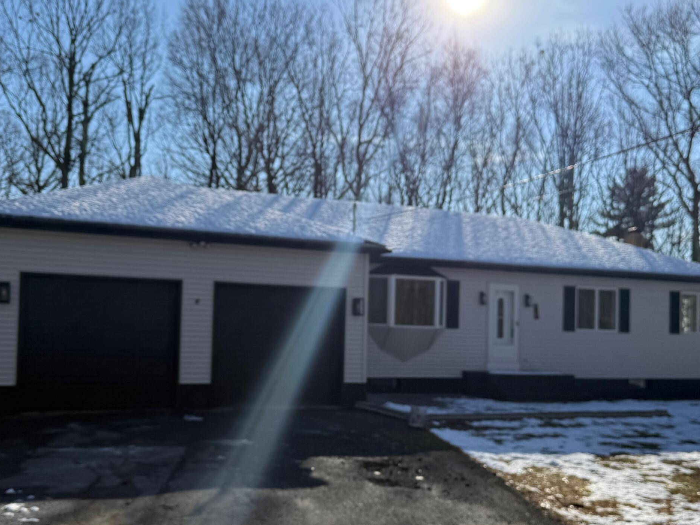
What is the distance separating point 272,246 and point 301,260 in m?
0.59

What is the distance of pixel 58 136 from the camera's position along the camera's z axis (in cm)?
2344

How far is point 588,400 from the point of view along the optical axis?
1433cm

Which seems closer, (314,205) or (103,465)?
(103,465)

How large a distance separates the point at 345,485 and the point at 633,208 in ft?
91.1

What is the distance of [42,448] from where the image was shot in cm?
736

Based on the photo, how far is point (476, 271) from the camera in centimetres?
1455

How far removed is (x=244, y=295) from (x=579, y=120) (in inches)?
866

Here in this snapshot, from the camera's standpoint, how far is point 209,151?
25144mm

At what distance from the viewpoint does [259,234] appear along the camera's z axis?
432 inches

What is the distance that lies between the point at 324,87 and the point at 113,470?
21104 millimetres

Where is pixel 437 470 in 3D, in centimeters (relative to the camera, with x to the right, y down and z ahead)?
(98, 234, 716)

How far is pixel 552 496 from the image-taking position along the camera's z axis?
6334 millimetres

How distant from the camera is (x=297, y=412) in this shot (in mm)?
10667

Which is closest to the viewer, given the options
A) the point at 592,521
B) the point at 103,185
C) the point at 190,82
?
the point at 592,521

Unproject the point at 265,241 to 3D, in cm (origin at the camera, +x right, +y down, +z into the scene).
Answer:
(-144, -35, 1105)

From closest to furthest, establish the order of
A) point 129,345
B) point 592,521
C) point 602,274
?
1. point 592,521
2. point 129,345
3. point 602,274

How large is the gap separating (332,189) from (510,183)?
8146mm

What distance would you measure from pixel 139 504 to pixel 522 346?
36.2 ft

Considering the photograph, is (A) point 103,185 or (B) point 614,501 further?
(A) point 103,185

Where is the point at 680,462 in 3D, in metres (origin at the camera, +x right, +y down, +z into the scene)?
(4.26, 2.58, 8.31)

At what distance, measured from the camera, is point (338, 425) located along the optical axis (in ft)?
31.4

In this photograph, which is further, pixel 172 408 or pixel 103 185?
pixel 103 185
